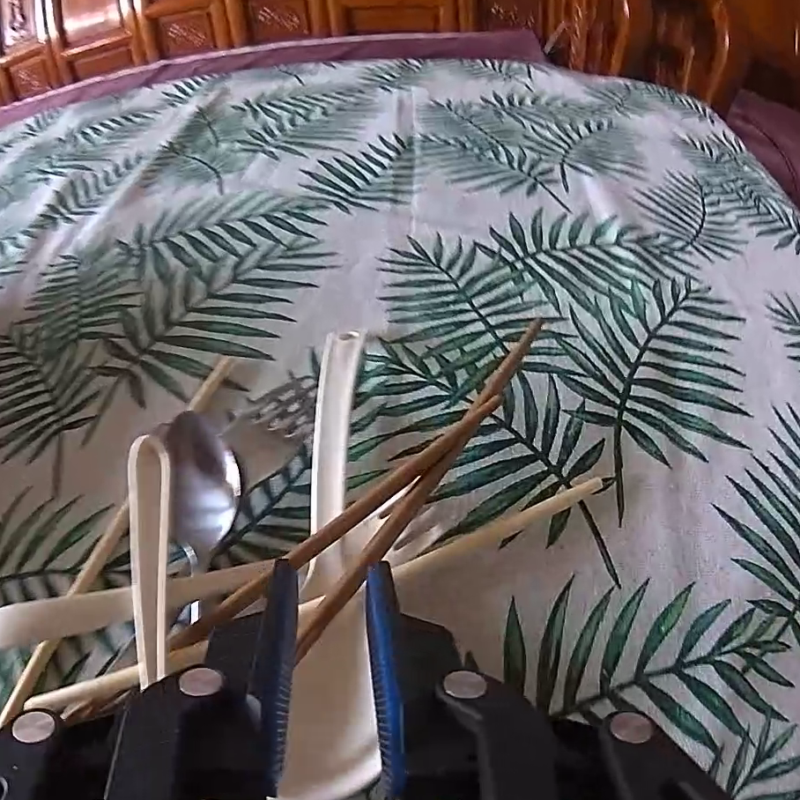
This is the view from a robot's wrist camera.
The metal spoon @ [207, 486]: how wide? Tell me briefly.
Approximately 2.3 centimetres.
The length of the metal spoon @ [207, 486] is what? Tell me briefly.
It comes to about 4.6 centimetres.
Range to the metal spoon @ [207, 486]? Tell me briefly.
Maybe 16.7 centimetres.
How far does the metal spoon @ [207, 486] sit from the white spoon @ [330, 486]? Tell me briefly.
About 3.9 centimetres apart.
